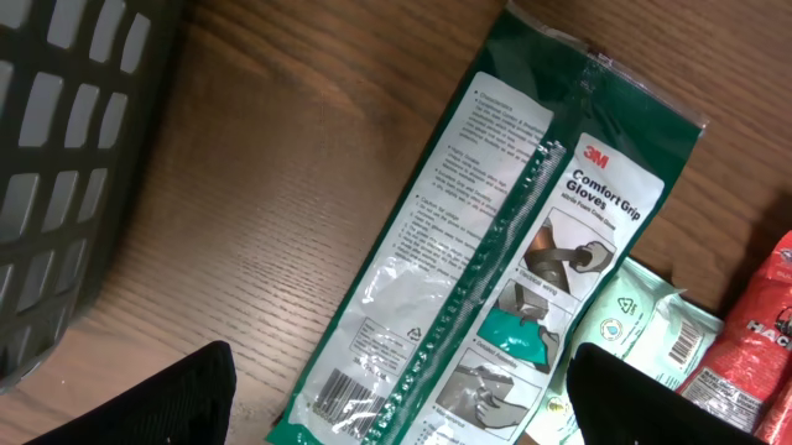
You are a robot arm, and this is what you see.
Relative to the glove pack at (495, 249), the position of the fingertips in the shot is lower.
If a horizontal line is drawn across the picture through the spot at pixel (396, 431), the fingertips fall above it.
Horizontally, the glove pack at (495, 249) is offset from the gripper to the right.
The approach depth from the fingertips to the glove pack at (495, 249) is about 13 centimetres.
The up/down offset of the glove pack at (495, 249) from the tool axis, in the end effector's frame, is 4 centimetres down.
